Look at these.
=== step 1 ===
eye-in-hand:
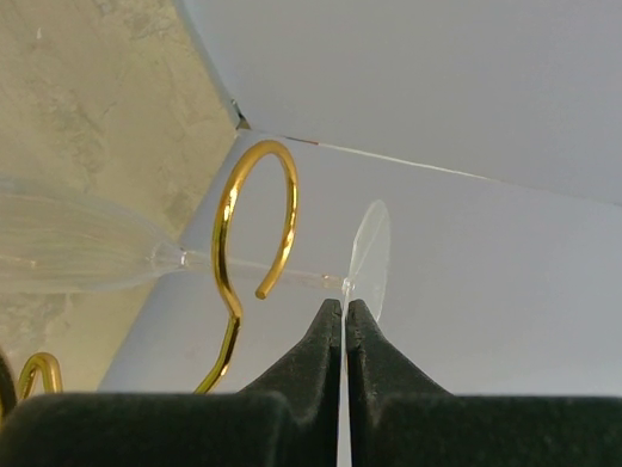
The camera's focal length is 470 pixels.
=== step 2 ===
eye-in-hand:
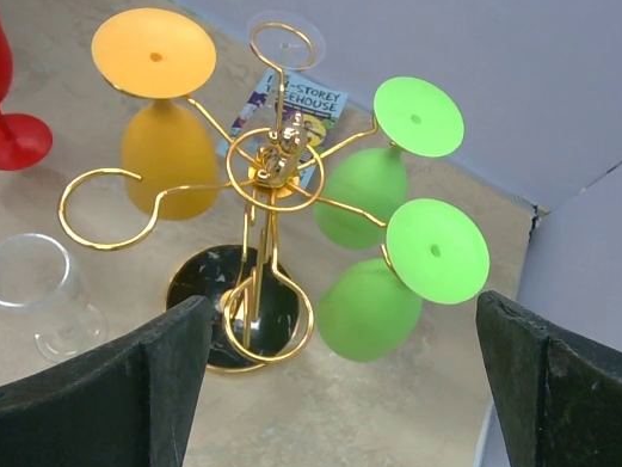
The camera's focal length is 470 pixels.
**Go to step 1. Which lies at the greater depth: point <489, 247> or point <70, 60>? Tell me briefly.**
When point <489, 247> and point <70, 60> are compared by camera distance, the farther is point <489, 247>.

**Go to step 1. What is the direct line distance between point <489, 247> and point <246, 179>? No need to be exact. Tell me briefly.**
Point <489, 247> and point <246, 179> are 353 millimetres apart.

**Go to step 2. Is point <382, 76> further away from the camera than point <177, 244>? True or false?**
true

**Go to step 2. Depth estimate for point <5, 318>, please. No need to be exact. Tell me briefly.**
Looking through the camera, point <5, 318> is about 503 millimetres away.

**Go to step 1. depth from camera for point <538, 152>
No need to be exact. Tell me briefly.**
Looking through the camera, point <538, 152> is about 544 millimetres away.

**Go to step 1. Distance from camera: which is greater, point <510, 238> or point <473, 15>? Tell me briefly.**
Ranking point <510, 238> and point <473, 15> by depth, the farther comes out as point <510, 238>.

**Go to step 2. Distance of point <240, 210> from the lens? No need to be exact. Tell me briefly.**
Point <240, 210> is at a depth of 628 millimetres.

